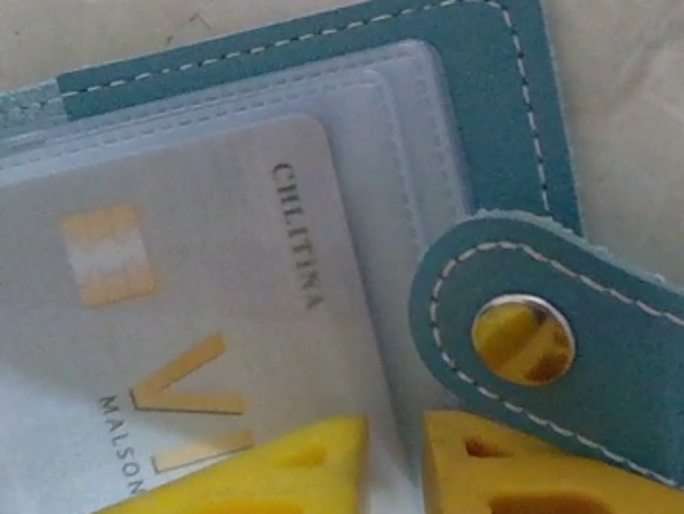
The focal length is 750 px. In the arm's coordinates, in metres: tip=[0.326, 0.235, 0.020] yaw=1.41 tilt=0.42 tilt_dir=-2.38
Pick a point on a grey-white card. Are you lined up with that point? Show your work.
Grey-white card: pixel (109, 283)
Going straight down, the gripper lands at: (396, 453)
Gap right in the image ≈ -0.031 m
Gap up in the image ≈ 0.023 m
Image right, in the arm's axes = (cos(yaw), sin(yaw)) = (cos(1.41), sin(1.41)) = (0.160, 0.987)
Image up, in the arm's axes = (-sin(yaw), cos(yaw)) = (-0.987, 0.160)
Move = gap right * image right + gap up * image up = -0.031 * (0.160, 0.987) + 0.023 * (-0.987, 0.160) = (-0.028, -0.027) m
New position = tip + move = (0.326, 0.235) + (-0.028, -0.027) = (0.298, 0.208) m
Distance to move = sqrt((-0.028)^2 + (-0.027)^2) = 0.039 m
Lined up (within 0.02 m)? 0.039 >= 0.02, so no
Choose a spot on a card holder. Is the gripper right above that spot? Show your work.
Card holder: pixel (490, 46)
Going straight down, the gripper lands at: (396, 453)
Gap right in the image ≈ 0.010 m
Gap up in the image ≈ 0.050 m
Image right, in the arm's axes = (cos(yaw), sin(yaw)) = (cos(1.41), sin(1.41)) = (0.160, 0.987)
Image up, in the arm's axes = (-sin(yaw), cos(yaw)) = (-0.987, 0.160)
Move = gap right * image right + gap up * image up = 0.010 * (0.160, 0.987) + 0.050 * (-0.987, 0.160) = (-0.048, 0.018) m
New position = tip + move = (0.326, 0.235) + (-0.048, 0.018) = (0.278, 0.253) m
Distance to move = sqrt((-0.048)^2 + 0.018^2) = 0.051 m
Lined up (within 0.02 m)? 0.051 >= 0.02, so no
